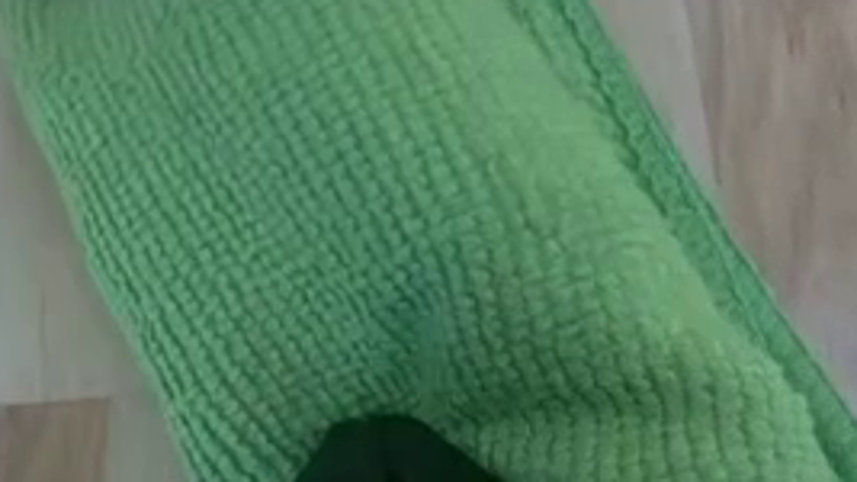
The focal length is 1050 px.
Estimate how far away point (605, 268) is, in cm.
10.4
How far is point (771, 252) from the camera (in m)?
0.11
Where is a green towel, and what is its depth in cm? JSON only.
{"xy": [399, 226], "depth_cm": 10.9}
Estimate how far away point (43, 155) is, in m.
0.13
